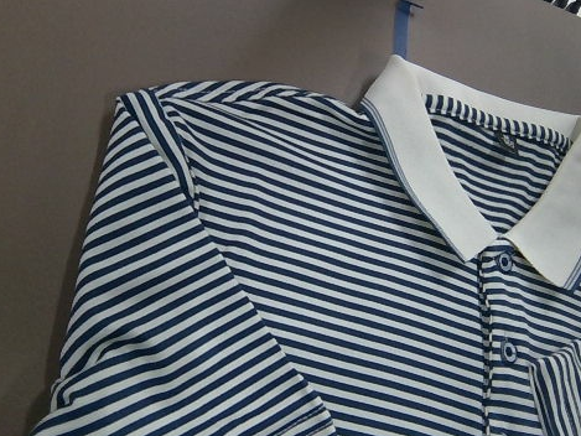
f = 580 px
Q1. How far is point column 130, row 144 from me, looking through this camera?
A1. around 246 mm

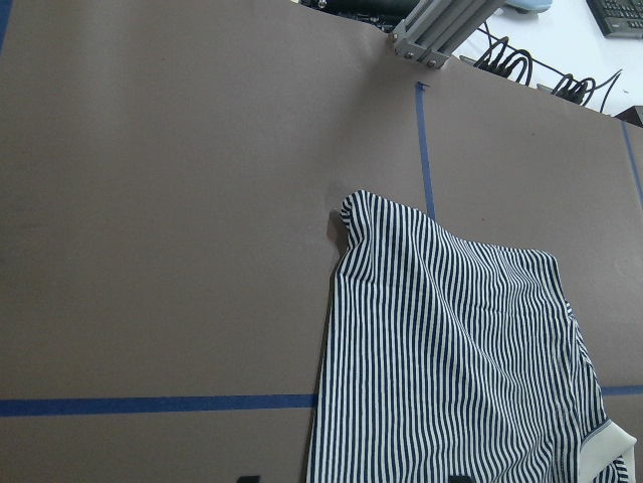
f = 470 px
Q2. How far is point column 282, row 313 from me, looking through this camera?
A2. around 385 mm

